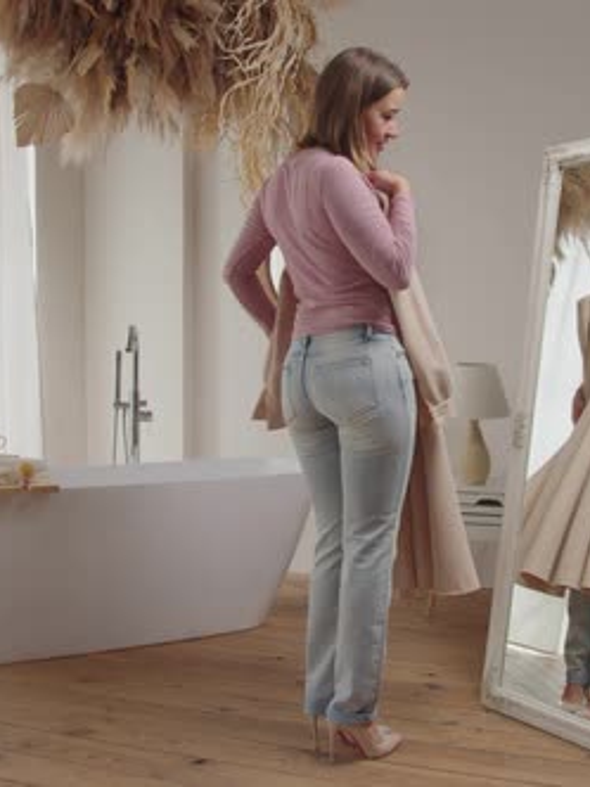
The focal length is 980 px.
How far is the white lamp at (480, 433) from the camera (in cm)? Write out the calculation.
Edges: (483, 362), (478, 490)
Actual size: about 41.5 cm
Size in the image = sqrt((483 - 478)^2 + (490 - 362)^2) = 128 px
Depth = focal length * actual size / size in the image = 980 * 41.5 / 128 = 317.7 cm
